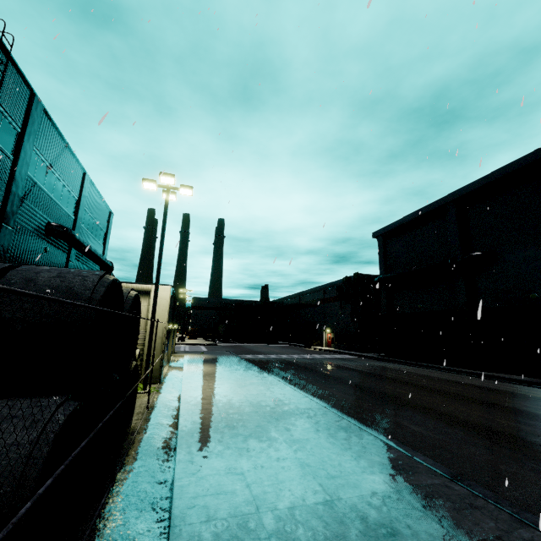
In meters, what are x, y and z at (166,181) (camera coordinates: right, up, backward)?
(-5.09, 4.38, -13.29)

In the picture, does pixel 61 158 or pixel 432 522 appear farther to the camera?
pixel 61 158

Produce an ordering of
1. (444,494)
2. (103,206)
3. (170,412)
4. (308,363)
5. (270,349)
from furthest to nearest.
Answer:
(270,349) > (103,206) > (308,363) > (170,412) > (444,494)

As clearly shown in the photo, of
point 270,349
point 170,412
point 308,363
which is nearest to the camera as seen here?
point 170,412

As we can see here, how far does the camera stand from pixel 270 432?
7.28m

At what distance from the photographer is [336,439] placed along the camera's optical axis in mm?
6945

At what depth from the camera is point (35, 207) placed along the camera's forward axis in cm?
1612

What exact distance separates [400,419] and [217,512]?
7.82m

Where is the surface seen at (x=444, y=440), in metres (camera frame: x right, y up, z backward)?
(4.96, -4.86, -7.72)

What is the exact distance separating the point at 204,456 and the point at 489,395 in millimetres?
15168

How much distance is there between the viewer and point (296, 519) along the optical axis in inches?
155

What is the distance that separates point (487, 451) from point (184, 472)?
7602mm

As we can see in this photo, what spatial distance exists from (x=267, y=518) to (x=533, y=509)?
4783 mm

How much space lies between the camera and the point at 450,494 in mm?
4660

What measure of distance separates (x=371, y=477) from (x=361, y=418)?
4667mm

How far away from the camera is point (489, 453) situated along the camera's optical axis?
6.97 meters

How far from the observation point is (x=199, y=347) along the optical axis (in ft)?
141

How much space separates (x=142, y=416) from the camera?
8734mm

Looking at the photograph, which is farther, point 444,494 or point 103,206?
point 103,206

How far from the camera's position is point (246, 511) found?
408 centimetres

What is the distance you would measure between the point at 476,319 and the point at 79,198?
34.3 meters

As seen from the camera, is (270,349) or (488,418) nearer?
(488,418)

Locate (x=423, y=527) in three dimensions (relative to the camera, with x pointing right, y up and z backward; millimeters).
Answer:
(2183, -3663, -3850)
